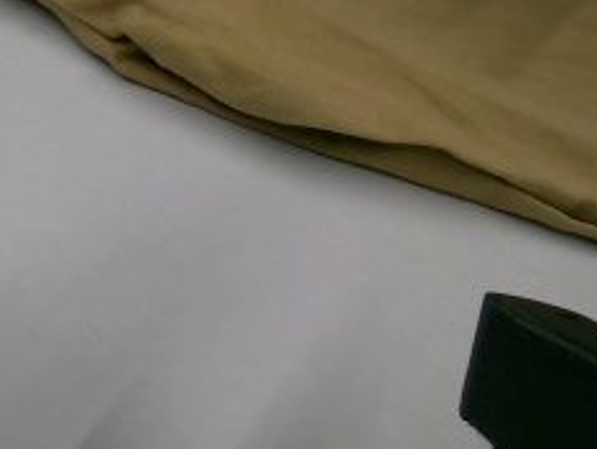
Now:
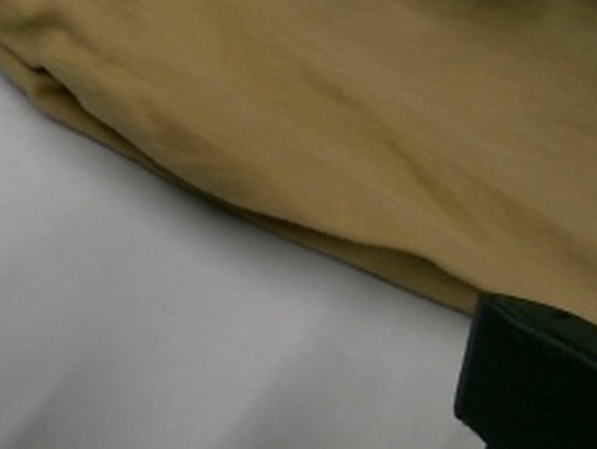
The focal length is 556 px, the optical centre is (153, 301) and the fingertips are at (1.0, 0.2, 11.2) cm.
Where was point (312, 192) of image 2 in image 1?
[347, 108]
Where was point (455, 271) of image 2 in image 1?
[467, 159]
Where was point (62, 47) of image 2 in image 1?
[137, 16]
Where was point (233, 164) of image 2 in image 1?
[282, 90]
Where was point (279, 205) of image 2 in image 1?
[321, 119]
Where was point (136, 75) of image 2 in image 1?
[199, 32]
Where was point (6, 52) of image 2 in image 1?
[88, 29]
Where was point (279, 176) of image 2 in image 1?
[319, 97]
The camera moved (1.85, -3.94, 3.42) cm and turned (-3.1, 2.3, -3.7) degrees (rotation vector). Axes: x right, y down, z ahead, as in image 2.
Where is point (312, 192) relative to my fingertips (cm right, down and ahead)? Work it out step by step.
In image 1: (347, 108)
Lens distortion: small
With the camera's turn undone = (347, 108) rotated by (3.1, -2.3, 3.7) degrees = (339, 89)
Disparity in y = 89 - 192 = -103 px
Pixels from centre = 89 - 301 = -212 px
Depth = (focal length · move down - pixels from centre · move ahead) / disparity = (556 · (-3.94) - (-212) · 3.42) / (-103) = (-2190.64 - (-725.04)) / (-103) = -1465.6 / (-103) = 14.2 cm
Right of the camera = (x - centre x) · depth / focal length = (312 - 153) · 14.2 / 556 = 4.1 cm
Down from the camera = (y - centre y) · depth / focal length = (192 - 301) · 14.2 / 556 = -2.8 cm
Offset = (right, down, depth) - fingertips = (4.1, -2.8, 14.2) - (1.0, 0.2, 11.2) = (3.1, -3.0, 3.0) cm
Between the fingers? no
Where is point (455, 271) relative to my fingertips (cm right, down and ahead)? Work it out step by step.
In image 1: (467, 159)
Lens distortion: small
With the camera's turn undone = (467, 159) rotated by (3.1, -2.3, 3.7) degrees = (452, 150)
Disparity in y = 150 - 271 = -121 px
Pixels from centre = 150 - 301 = -151 px
Depth = (focal length · move down - pixels from centre · move ahead) / disparity = (556 · (-3.94) - (-151) · 3.42) / (-121) = (-2190.64 - (-516.42)) / (-121) = -1674.22 / (-121) = 13.8 cm
Right of the camera = (x - centre x) · depth / focal length = (455 - 153) · 13.8 / 556 = 7.5 cm
Down from the camera = (y - centre y) · depth / focal length = (271 - 301) · 13.8 / 556 = -0.7 cm
Offset = (right, down, depth) - fingertips = (7.5, -0.7, 13.8) - (1.0, 0.2, 11.2) = (6.5, -0.9, 2.6) cm
Between the fingers? no
